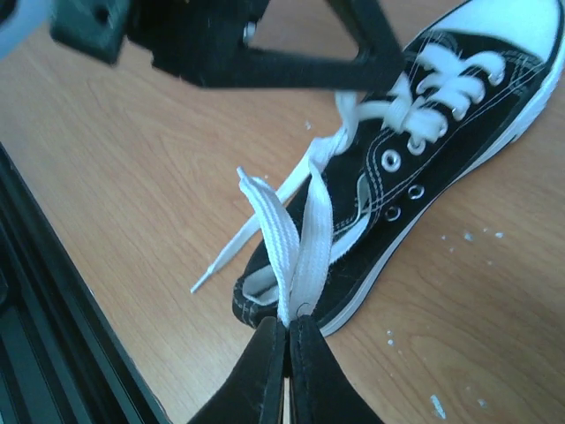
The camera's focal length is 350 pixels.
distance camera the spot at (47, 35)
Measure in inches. 17.9 in
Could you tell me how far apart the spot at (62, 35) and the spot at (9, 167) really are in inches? 15.1 in
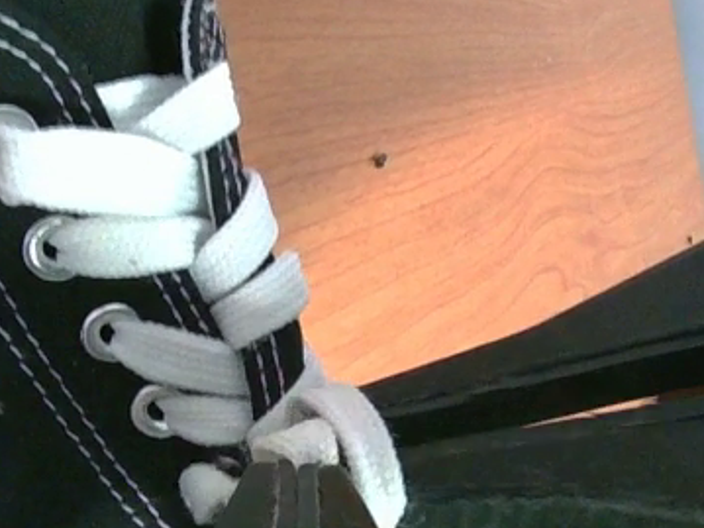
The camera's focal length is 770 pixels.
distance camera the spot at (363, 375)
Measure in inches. 8.8 in
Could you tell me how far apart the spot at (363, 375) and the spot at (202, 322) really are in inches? 4.5 in
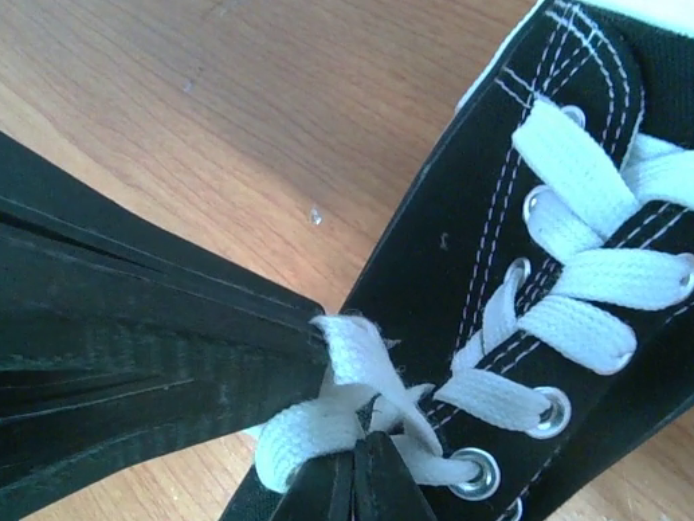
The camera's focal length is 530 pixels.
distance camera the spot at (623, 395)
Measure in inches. 4.0 in
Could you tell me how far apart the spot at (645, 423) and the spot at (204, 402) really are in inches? 3.3 in
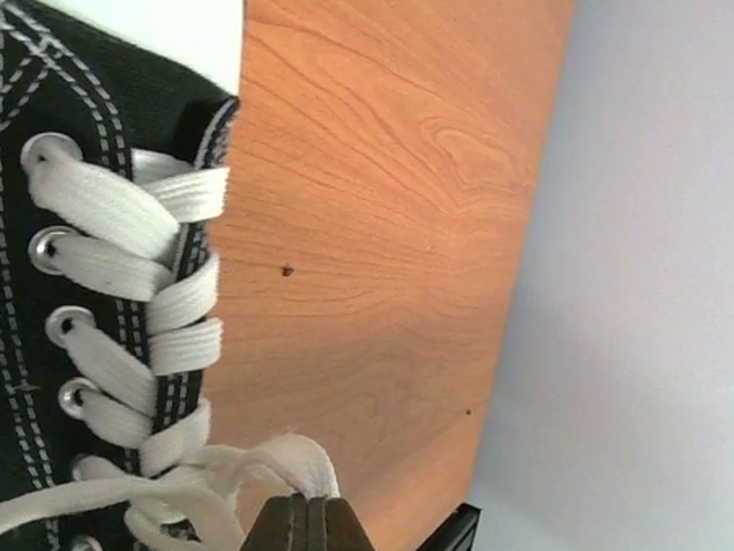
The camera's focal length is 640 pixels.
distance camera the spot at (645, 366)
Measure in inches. 26.1 in
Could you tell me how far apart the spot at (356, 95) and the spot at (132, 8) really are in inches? 7.0 in
